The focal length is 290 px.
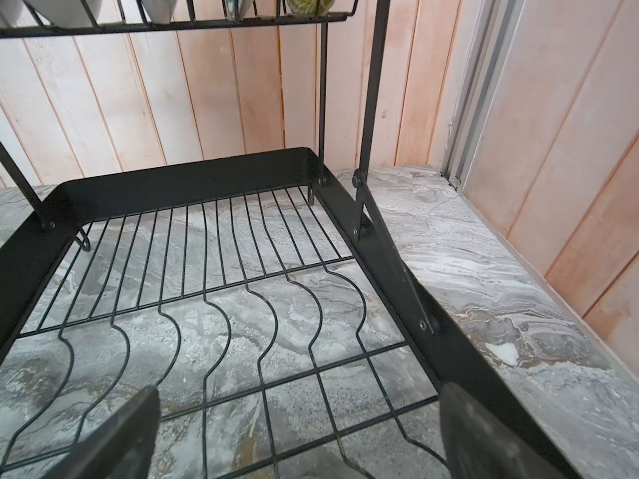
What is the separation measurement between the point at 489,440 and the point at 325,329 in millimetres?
156

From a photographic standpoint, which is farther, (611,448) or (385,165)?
(385,165)

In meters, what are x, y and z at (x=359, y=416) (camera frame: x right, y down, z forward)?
(0.023, 0.103, 0.179)

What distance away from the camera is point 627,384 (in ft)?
0.678

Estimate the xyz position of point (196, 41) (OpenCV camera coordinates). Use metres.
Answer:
(-0.169, -0.255, 0.378)

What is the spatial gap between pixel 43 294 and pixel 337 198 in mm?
294

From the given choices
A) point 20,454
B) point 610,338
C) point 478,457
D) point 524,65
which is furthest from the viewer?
point 524,65

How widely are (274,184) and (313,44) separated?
0.635 feet

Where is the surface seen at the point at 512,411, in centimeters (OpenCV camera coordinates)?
(8.1, 6.9, 12.8)

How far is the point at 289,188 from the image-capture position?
0.376 metres

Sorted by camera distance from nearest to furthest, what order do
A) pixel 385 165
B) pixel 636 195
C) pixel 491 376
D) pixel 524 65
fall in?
pixel 491 376 < pixel 636 195 < pixel 524 65 < pixel 385 165

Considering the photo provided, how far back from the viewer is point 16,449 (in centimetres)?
16.5

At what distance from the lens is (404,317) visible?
0.649 ft

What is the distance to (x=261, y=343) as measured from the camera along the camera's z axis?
21.5cm

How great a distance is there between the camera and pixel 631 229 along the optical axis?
26.4 centimetres

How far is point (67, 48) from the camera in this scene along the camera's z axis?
368 millimetres

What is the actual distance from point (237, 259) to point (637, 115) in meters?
0.369

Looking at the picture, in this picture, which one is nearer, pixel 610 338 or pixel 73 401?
pixel 73 401

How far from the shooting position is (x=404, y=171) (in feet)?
1.506

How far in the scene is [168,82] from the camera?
1.312 ft

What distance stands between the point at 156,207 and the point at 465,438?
0.341m

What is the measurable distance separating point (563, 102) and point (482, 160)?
0.129 metres

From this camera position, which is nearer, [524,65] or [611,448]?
[611,448]
